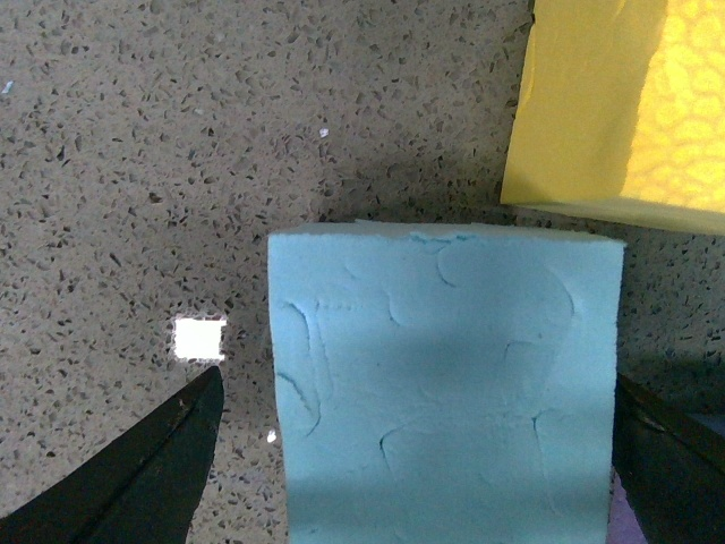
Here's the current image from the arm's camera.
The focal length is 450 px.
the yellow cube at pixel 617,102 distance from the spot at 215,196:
0.10 m
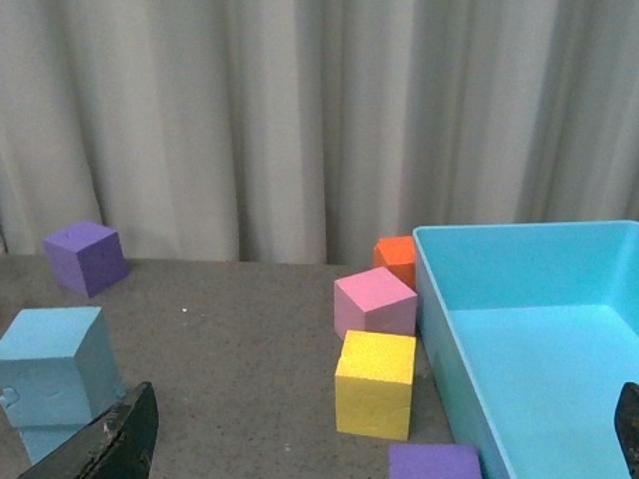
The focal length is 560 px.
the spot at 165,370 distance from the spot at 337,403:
0.18 m
